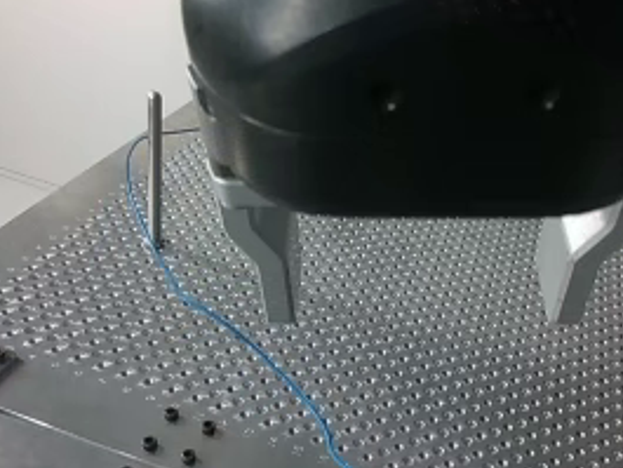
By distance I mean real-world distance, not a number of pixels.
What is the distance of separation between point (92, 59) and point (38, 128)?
27.8cm

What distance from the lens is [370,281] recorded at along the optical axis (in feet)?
2.355

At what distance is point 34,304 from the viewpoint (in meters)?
0.622

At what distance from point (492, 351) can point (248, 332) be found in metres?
0.226

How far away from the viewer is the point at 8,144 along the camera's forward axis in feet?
6.511

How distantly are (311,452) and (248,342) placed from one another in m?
0.126

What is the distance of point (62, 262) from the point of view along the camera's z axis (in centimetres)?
67.7

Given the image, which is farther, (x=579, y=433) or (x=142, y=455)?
(x=579, y=433)

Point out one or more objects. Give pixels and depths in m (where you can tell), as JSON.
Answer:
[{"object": "upright post", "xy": [153, 168], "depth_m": 0.676}, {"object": "cable", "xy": [252, 349]}]

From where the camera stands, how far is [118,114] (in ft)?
5.962

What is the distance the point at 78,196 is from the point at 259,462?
39.0 centimetres

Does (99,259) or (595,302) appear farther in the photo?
(595,302)

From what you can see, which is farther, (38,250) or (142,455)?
(38,250)

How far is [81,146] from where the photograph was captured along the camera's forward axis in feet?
6.259

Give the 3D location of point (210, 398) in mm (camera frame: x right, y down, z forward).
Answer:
(-78, 128, 557)

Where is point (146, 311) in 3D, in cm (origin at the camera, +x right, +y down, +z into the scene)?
(-14.3, 6.8, 63.3)

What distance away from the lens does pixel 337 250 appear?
2.483ft

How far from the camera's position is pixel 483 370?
2.057 ft
